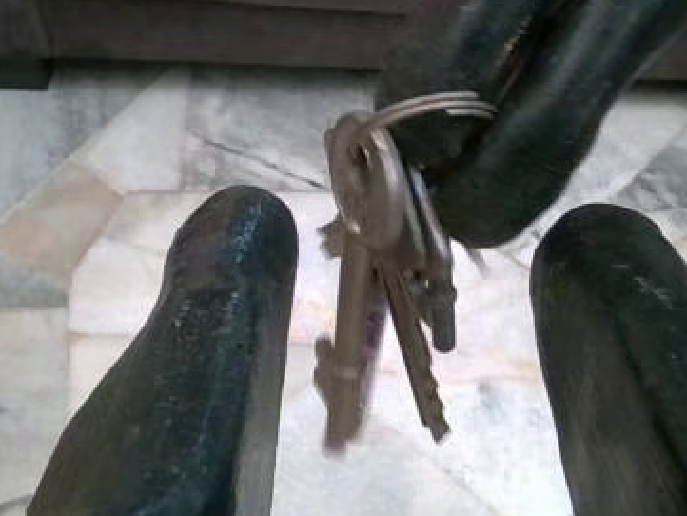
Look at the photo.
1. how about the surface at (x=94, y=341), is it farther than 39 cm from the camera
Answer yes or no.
yes
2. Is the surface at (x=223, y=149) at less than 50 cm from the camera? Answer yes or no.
no
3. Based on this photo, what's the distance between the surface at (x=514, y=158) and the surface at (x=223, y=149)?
106.5 cm
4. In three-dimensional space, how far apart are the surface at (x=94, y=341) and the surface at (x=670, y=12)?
93.8 cm
